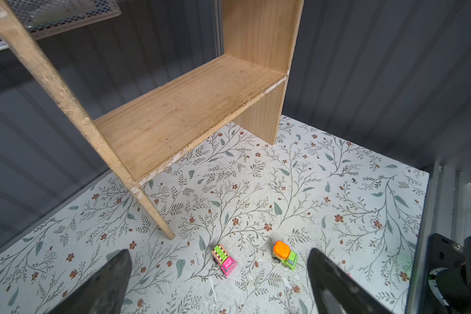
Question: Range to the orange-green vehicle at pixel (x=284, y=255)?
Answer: Approx. 34.2 cm.

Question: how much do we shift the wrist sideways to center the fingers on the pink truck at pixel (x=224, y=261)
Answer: 1.3 cm right.

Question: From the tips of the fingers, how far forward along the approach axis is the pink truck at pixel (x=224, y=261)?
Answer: Approx. 16.4 cm.

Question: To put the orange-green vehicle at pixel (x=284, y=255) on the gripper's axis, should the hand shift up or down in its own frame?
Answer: Down.

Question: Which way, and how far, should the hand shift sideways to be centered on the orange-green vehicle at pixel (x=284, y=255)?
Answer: 12.9 cm right.

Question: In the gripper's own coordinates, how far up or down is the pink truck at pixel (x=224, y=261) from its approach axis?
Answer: 23.7 cm down.

